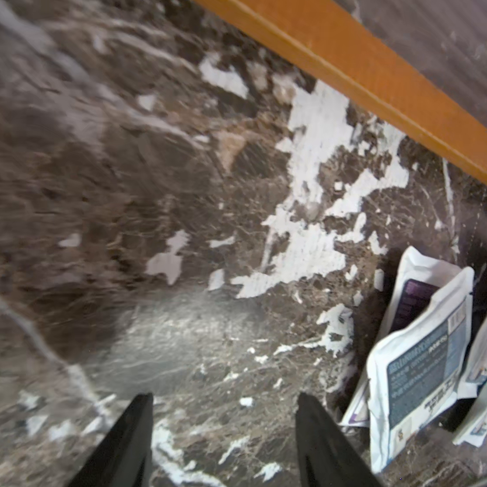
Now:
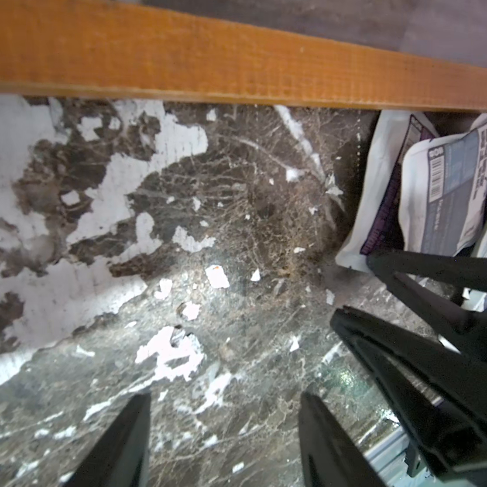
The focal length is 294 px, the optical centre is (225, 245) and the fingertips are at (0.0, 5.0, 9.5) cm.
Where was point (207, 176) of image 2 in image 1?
[399, 204]
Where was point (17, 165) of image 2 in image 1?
[326, 154]
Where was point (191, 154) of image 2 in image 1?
[398, 186]
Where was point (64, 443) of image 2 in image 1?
[256, 367]
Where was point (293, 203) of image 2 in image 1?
[433, 246]
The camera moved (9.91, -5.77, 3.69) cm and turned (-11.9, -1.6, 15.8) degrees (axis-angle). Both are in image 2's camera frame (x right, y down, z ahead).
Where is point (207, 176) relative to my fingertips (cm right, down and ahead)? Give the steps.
Match in image 1: (399, 204)
Lens distortion: small
Corrected for the turn = (399, 204) rotated by (11.9, 1.6, -15.8) degrees = (395, 86)
Shift in x = 395 − 207 = 188 px
Pixels from centre = 395 − 225 = 170 px
Depth = (focal length × move right − pixels from centre × move ahead) / shift = (294 × 9.91 − 170 × 3.69) / 188 = (2913.54 − 627.3) / 188 = 2286.24 / 188 = 12.2 cm
Right of the camera ≈ -0.8 cm
Down from the camera ≈ -2.7 cm
From the fingertips = (right, down, depth) − fingertips = (-0.8, -2.7, 12.2) − (0.0, 5.0, 9.5) = (-0.8, -7.7, 2.7) cm
Between the fingers? no
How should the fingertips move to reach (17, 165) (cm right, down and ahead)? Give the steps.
Match in image 1: (326, 154)
Lens distortion: small
Corrected for the turn = (326, 154) rotated by (11.9, 1.6, -15.8) degrees = (305, 52)
Shift in x = 305 − 17 = 288 px
Pixels from centre = 305 − 225 = 80 px
Depth = (focal length × move right − pixels from centre × move ahead) / shift = (294 × 9.91 − 80 × 3.69) / 288 = (2913.54 − 295.2) / 288 = 2618.34 / 288 = 9.1 cm
Right of the camera ≈ -6.5 cm
Down from the camera ≈ -2.3 cm
From the fingertips = (right, down, depth) − fingertips = (-6.5, -2.3, 9.1) − (0.0, 5.0, 9.5) = (-6.5, -7.3, -0.4) cm
Between the fingers? no
